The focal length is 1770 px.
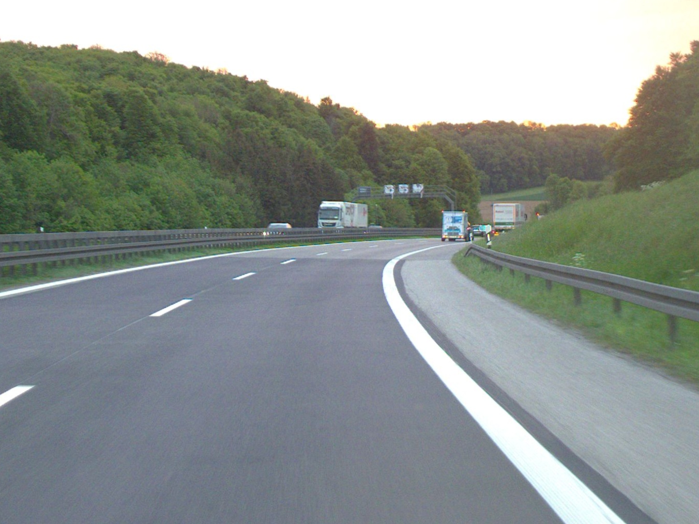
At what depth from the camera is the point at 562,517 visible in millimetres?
9223

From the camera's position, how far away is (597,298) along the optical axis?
28374 millimetres

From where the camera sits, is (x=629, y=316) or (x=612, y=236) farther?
(x=612, y=236)

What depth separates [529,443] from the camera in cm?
1230

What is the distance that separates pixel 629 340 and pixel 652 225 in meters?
26.1

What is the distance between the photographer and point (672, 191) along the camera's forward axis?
54.8 metres

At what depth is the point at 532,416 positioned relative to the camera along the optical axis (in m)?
13.9

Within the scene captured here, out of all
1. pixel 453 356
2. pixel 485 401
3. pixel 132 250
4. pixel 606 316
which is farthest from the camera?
pixel 132 250

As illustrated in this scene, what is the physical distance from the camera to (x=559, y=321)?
2679cm

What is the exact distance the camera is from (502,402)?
49.2ft

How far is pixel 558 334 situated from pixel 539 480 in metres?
13.8

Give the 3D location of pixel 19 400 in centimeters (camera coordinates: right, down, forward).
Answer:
(-274, 114, 1471)

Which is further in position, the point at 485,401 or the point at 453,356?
the point at 453,356

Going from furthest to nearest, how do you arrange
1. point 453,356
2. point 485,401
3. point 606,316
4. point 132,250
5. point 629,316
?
1. point 132,250
2. point 606,316
3. point 629,316
4. point 453,356
5. point 485,401

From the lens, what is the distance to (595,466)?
11.1 meters

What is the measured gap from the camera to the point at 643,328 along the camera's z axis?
22257mm

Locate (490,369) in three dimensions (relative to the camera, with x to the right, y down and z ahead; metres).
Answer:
(1.47, 1.12, 18.55)

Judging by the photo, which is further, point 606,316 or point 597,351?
point 606,316

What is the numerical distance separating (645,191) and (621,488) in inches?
2108

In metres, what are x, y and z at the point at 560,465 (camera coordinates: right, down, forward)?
(1.33, 1.27, 11.21)

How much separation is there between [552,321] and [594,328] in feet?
5.67

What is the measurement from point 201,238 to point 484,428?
59.4 m

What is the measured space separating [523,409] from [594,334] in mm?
9554
